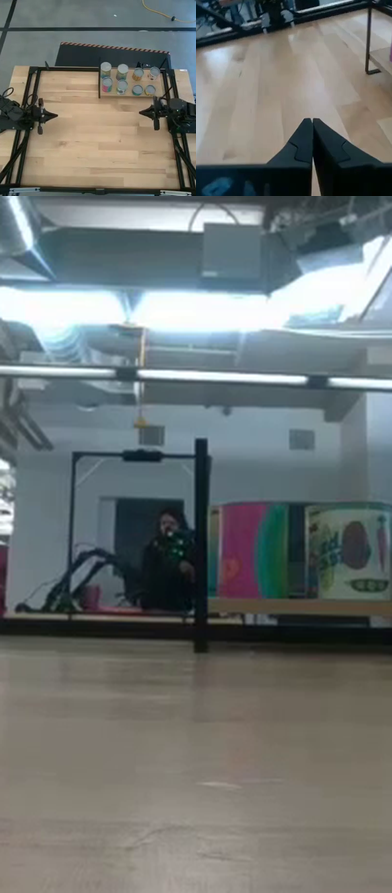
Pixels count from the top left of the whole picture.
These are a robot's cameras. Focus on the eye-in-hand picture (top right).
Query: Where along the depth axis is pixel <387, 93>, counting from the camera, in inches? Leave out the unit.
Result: 11.6
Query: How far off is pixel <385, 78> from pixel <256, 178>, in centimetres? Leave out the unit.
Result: 34.7
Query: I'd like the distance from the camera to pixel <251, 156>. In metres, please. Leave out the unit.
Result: 0.257
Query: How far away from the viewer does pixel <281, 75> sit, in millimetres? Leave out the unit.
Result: 413
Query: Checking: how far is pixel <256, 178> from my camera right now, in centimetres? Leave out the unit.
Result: 3.4
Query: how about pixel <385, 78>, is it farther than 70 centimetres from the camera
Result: No.
